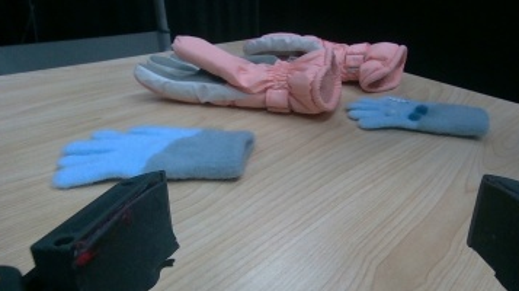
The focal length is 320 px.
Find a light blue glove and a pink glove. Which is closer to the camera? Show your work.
Light blue glove: at (461, 120), depth ~ 29.8 cm
Pink glove: at (371, 63), depth ~ 37.6 cm
Compare the depths: 29.8 < 37.6
Closer: light blue glove
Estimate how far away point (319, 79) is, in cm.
28.0
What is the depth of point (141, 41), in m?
1.590
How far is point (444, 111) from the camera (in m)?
0.314
